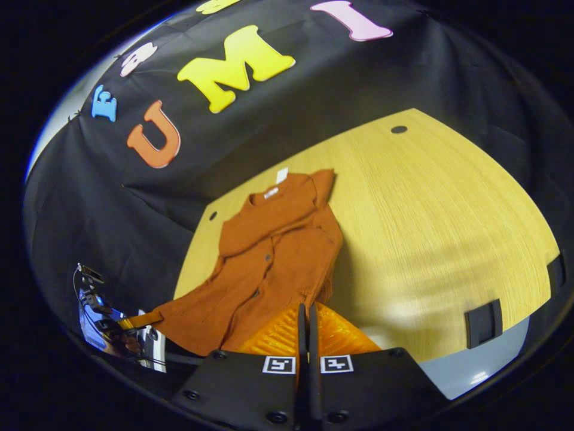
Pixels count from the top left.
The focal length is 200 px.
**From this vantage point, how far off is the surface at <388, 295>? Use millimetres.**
Approx. 263 millimetres.

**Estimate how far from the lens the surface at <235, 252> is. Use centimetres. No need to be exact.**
Approx. 56 centimetres.

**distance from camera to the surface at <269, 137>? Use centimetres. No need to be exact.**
Approx. 65 centimetres.

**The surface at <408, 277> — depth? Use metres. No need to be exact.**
Approx. 0.26 metres.

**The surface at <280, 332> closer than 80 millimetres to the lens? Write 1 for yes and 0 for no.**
0

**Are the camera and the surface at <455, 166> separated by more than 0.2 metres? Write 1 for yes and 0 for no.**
1

